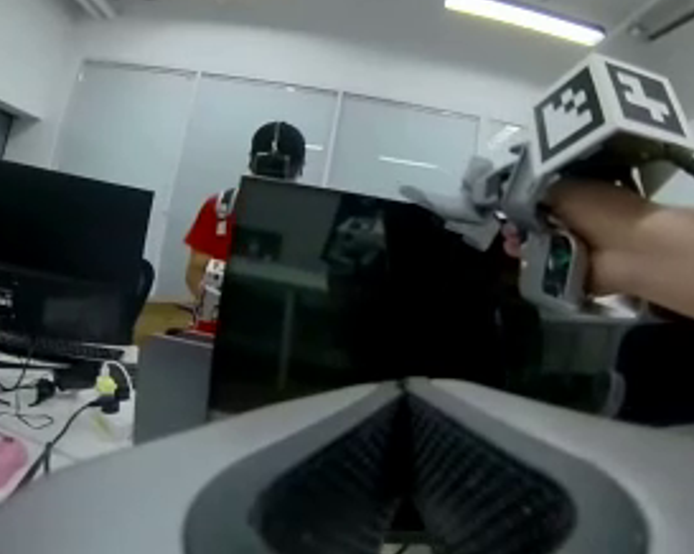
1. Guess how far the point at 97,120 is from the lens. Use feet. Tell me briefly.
Relative to the camera, the point at 97,120 sits at a depth of 9.1 feet.
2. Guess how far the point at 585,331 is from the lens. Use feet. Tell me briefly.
Relative to the camera, the point at 585,331 sits at a depth of 1.2 feet.
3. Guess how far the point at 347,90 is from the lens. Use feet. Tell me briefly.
Relative to the camera, the point at 347,90 sits at a depth of 9.1 feet.
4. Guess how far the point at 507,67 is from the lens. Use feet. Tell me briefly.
Relative to the camera, the point at 507,67 sits at a depth of 9.0 feet.
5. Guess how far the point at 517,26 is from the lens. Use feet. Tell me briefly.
Relative to the camera, the point at 517,26 sits at a depth of 8.8 feet.
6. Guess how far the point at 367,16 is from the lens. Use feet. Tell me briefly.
Relative to the camera, the point at 367,16 sits at a depth of 8.8 feet.
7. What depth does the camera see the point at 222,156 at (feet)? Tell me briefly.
The range from the camera to the point at 222,156 is 9.2 feet.
